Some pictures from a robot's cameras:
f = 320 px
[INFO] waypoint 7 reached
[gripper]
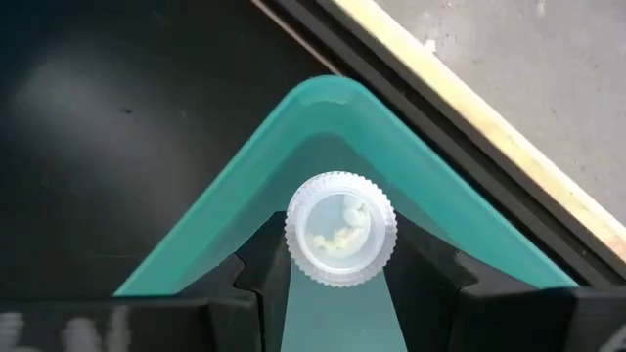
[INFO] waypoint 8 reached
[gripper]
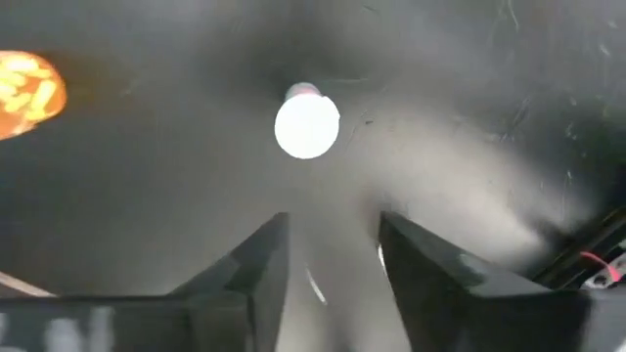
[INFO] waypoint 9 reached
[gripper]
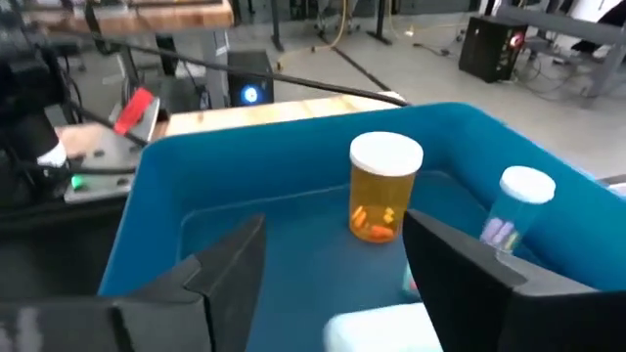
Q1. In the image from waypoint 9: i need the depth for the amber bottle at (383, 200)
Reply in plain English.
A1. The distance from the camera to the amber bottle at (383, 200) is 20.4 centimeters.

